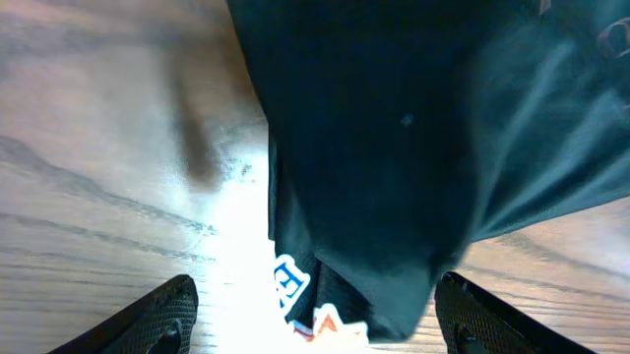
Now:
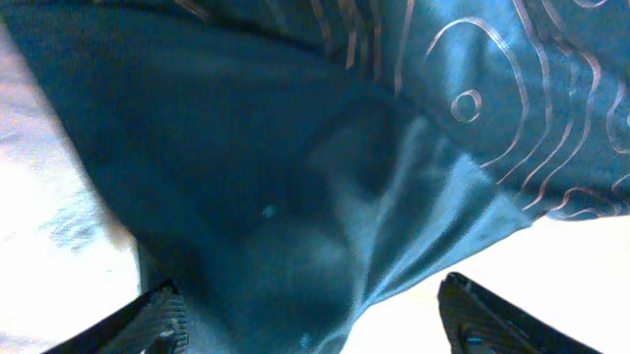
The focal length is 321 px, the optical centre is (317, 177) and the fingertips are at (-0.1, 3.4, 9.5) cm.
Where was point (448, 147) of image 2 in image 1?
[594, 79]
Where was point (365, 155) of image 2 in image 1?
[500, 78]
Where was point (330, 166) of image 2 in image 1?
[471, 82]
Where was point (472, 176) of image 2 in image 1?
[612, 116]
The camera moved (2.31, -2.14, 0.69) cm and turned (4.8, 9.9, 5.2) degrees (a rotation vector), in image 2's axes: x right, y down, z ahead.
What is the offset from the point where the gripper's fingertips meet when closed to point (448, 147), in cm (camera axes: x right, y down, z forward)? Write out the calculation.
Same point in image 1: (594, 79)
Lens distortion: small
Corrected for the turn = (594, 79) rotated by (-4.8, -9.9, -5.2) degrees = (497, 98)
Parallax in x = 497 - 448 = 49 px
Pixels from centre = 497 - 317 = 180 px
Depth = (focal length * move right - pixels from centre * move ahead) / parallax = (321 * 2.31 - 180 * 0.69) / 49 = (741.51 - 124.2) / 49 = 617.31 / 49 = 12.6 cm
Right of the camera = (x - centre x) * depth / focal length = (448 - 317) * 12.6 / 321 = 5.1 cm
Down from the camera = (y - centre y) * depth / focal length = (147 - 177) * 12.6 / 321 = -1.2 cm
Offset = (right, down, depth) - fingertips = (5.1, -1.2, 12.6) - (-0.1, 3.4, 9.5) = (5.2, -4.6, 3.1) cm
Would closing now pinch that exact spot? no
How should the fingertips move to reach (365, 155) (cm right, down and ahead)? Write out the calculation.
Same point in image 1: (500, 78)
Lens distortion: small
Corrected for the turn = (500, 78) rotated by (-4.8, -9.9, -5.2) degrees = (422, 101)
Parallax in x = 422 - 365 = 57 px
Pixels from centre = 422 - 317 = 105 px
Depth = (focal length * move right - pixels from centre * move ahead) / parallax = (321 * 2.31 - 105 * 0.69) / 57 = (741.51 - 72.45) / 57 = 669.06 / 57 = 11.7 cm
Right of the camera = (x - centre x) * depth / focal length = (365 - 317) * 11.7 / 321 = 1.7 cm
Down from the camera = (y - centre y) * depth / focal length = (155 - 177) * 11.7 / 321 = -0.8 cm
Offset = (right, down, depth) - fingertips = (1.7, -0.8, 11.7) - (-0.1, 3.4, 9.5) = (1.8, -4.2, 2.2) cm
Would closing now pinch that exact spot? no
